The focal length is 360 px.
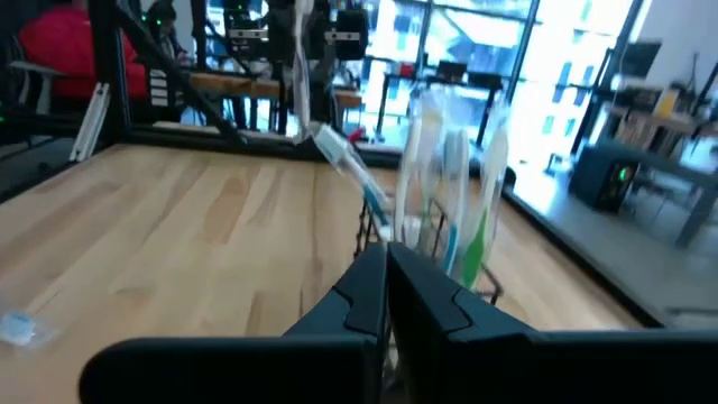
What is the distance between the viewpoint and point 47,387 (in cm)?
24.2

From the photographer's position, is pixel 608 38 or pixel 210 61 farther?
pixel 608 38

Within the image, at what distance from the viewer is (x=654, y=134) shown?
10.008ft

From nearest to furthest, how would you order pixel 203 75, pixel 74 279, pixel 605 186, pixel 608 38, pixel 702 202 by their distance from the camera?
1. pixel 74 279
2. pixel 203 75
3. pixel 702 202
4. pixel 605 186
5. pixel 608 38

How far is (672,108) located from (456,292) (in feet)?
12.56

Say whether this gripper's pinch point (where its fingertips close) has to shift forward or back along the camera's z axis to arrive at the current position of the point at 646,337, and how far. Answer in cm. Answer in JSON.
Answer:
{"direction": "back", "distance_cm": 7.3}

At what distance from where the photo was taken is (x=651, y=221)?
2.84 meters

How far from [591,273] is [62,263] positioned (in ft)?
1.97

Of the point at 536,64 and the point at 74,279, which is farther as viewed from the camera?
the point at 536,64

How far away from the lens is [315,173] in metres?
0.68

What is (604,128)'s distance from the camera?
3529 millimetres

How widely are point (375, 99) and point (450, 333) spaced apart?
4.42 m

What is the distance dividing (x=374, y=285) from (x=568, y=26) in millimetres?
5247

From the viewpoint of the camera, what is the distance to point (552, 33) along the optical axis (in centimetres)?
427.6

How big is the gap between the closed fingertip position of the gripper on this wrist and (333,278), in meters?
0.29

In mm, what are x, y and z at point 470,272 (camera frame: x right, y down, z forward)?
(77, 51, 249)

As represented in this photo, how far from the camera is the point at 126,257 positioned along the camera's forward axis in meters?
0.38

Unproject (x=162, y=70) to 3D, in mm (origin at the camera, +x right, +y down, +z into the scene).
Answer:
(-346, -226, 640)

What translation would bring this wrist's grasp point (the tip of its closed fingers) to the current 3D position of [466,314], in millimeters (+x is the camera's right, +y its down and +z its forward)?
(9, 2, -45)

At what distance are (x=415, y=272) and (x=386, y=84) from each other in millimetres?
4386

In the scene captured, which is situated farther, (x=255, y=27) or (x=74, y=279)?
(x=255, y=27)

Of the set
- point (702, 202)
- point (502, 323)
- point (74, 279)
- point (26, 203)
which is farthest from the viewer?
point (702, 202)

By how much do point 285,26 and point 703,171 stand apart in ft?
10.90

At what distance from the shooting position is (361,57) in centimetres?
50.5

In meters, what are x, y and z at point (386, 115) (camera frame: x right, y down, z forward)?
(0.344, -0.986, 4.332)

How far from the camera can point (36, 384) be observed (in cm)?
24.2

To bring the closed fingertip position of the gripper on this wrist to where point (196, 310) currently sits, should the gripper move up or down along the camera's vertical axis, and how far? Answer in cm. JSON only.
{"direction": "down", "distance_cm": 8.2}
